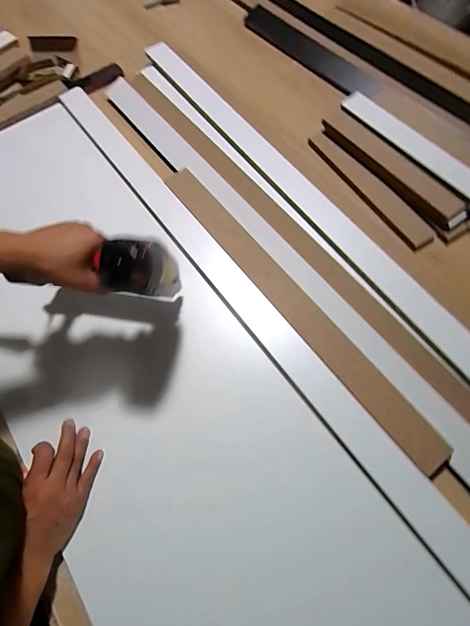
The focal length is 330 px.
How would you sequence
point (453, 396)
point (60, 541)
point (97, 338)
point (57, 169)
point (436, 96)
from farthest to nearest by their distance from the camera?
point (57, 169), point (436, 96), point (97, 338), point (453, 396), point (60, 541)

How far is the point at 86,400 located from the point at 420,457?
445mm

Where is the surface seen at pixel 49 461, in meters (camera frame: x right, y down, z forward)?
(-0.222, 0.177, 0.392)

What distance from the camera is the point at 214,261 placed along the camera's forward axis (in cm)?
53.2

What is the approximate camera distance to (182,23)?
87.4cm

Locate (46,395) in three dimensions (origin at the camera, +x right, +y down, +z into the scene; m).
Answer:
(-0.271, 0.119, 0.471)

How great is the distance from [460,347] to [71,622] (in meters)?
0.586

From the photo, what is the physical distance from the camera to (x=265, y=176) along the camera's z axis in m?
0.611

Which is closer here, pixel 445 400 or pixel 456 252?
pixel 445 400

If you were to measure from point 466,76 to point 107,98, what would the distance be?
0.786 metres

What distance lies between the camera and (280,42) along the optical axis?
77.8 cm

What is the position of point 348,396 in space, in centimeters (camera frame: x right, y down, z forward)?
(14.9, 10.9, 43.0)

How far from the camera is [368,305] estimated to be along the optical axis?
491mm

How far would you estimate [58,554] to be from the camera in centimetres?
39.3

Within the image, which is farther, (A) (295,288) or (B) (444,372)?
(A) (295,288)

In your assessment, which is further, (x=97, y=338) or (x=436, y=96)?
(x=436, y=96)

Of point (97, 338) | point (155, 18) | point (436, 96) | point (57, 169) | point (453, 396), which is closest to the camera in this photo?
point (453, 396)

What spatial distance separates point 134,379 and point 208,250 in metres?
0.234

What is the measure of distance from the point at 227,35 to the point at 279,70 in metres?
0.187

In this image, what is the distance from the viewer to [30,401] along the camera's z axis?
1.531 feet

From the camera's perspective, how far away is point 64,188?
78.7 cm

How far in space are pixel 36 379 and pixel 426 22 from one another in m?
1.145

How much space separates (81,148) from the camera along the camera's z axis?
74.1 cm
